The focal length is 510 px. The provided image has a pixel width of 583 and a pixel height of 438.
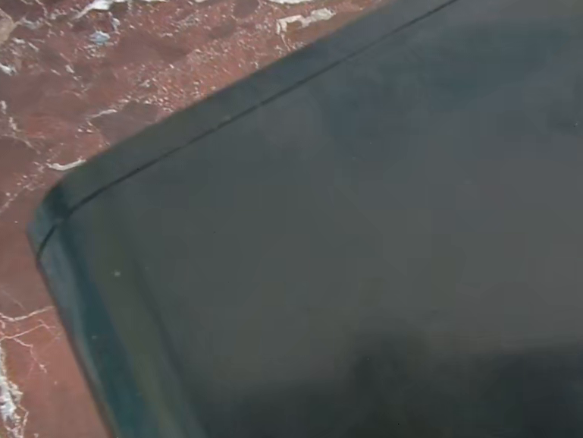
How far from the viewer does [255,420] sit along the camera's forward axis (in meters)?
0.109

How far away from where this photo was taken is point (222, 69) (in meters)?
0.346

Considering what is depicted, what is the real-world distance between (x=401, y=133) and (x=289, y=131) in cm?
2.9

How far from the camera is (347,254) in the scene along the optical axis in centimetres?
11.9

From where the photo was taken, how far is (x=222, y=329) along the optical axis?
11.9cm

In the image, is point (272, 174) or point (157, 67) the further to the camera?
point (157, 67)

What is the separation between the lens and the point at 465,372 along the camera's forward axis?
0.101 metres

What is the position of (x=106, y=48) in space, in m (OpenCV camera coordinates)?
(-0.111, -0.100, 0.364)

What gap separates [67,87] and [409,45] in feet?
0.920

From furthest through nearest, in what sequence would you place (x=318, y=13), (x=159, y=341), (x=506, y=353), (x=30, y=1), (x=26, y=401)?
(x=30, y=1), (x=318, y=13), (x=26, y=401), (x=159, y=341), (x=506, y=353)

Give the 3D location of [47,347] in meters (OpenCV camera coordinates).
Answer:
(-0.130, 0.068, 0.317)

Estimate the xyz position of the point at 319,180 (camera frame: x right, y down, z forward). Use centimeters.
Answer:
(0.8, -0.9, 12.8)

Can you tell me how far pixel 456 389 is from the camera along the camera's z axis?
100 mm

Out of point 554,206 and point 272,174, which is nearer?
point 554,206

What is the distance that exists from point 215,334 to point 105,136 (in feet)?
0.840

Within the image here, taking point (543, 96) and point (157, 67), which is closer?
point (543, 96)

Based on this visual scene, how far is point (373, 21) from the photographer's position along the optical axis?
0.463 ft

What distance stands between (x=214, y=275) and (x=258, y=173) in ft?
0.085

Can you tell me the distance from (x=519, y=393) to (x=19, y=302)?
0.303 meters

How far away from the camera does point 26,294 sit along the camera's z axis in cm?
32.8

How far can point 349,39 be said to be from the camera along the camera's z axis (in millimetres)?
141

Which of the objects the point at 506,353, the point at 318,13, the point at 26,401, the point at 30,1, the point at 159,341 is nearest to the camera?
the point at 506,353

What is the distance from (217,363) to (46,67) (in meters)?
0.307
